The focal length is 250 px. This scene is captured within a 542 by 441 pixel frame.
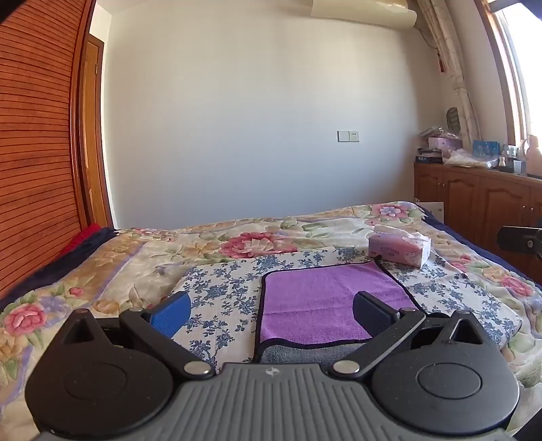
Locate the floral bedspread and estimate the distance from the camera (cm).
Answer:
(135, 257), 74.5 cm

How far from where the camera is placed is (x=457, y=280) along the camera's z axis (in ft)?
1.462

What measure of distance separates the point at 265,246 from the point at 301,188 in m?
1.066

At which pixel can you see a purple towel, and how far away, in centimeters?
(325, 299), 45.8 centimeters

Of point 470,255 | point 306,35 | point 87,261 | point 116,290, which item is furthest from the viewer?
point 306,35

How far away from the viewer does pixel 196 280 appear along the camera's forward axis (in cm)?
59.5

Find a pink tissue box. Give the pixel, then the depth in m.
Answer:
(400, 249), 0.565 m

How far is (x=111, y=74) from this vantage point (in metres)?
1.440

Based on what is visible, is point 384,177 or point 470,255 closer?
point 470,255

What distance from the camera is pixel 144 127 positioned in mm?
1611

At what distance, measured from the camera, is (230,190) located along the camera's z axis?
70.99 inches

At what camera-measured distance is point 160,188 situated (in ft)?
5.791

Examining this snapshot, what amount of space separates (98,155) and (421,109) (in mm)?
2641

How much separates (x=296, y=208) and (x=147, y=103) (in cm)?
141.9

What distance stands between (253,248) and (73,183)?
77.2cm

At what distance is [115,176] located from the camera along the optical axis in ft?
5.581

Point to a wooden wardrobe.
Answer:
[34,135]

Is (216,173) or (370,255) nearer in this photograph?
(370,255)

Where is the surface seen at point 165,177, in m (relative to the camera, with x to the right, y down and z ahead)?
(-0.813, -0.430, 1.744)

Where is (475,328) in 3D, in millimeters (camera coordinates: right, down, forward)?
(75, 35, 66)

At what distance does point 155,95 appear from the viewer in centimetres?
154.5
